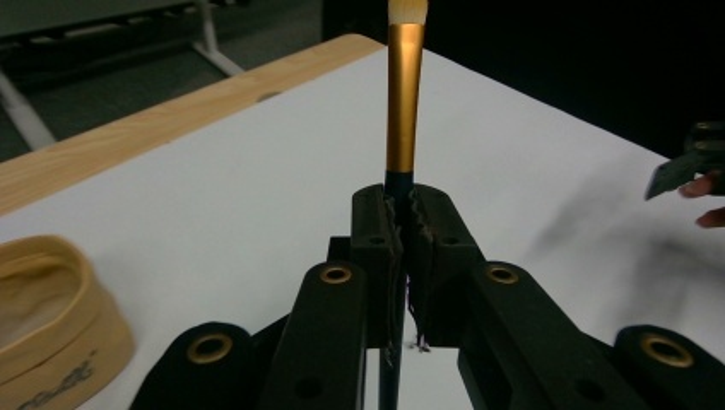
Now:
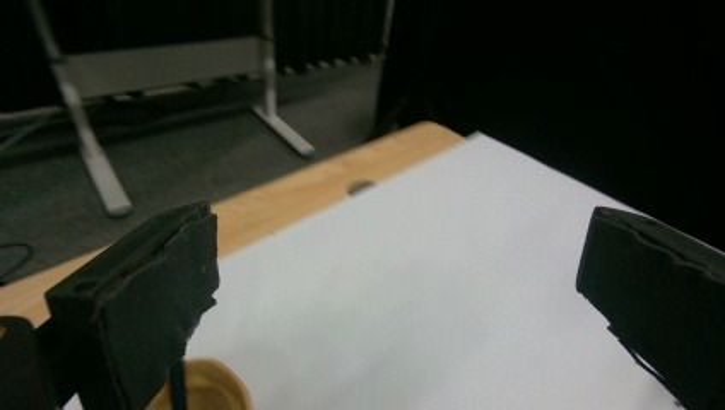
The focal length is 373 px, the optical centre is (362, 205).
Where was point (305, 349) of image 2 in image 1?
[193, 241]
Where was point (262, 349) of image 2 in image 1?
[148, 244]
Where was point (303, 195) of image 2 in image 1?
[209, 108]
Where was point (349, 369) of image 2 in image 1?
[237, 255]
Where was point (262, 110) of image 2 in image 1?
[202, 46]
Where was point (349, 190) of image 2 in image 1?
[259, 99]
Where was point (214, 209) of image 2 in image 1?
[109, 126]
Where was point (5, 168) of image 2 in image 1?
out of view
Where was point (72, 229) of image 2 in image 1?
hidden
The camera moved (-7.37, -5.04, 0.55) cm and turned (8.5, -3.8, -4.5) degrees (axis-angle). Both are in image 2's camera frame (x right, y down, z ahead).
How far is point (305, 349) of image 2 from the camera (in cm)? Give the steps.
In image 1: (193, 241)
Lens distortion: small
With the camera's turn undone = (193, 241) rotated by (-8.5, 3.8, 4.5) degrees = (214, 284)
Disparity in x = 214 - 305 = -91 px
Pixels from centre = 214 - 362 = -148 px
Depth = (focal length × move right - pixels from centre × move ahead) / disparity = (373 × (-7.37) - (-148) × 0.55) / (-91) = (-2749.01 - (-81.4)) / (-91) = -2667.61 / (-91) = 29.3 cm
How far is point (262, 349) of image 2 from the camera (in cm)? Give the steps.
In image 1: (148, 244)
Lens distortion: small
With the camera's turn undone = (148, 244) rotated by (-8.5, 3.8, 4.5) degrees = (171, 283)
Disparity in x = 171 - 262 = -91 px
Pixels from centre = 171 - 362 = -191 px
Depth = (focal length × move right - pixels from centre × move ahead) / disparity = (373 × (-7.37) - (-191) × 0.55) / (-91) = (-2749.01 - (-105.05)) / (-91) = -2643.96 / (-91) = 29.1 cm
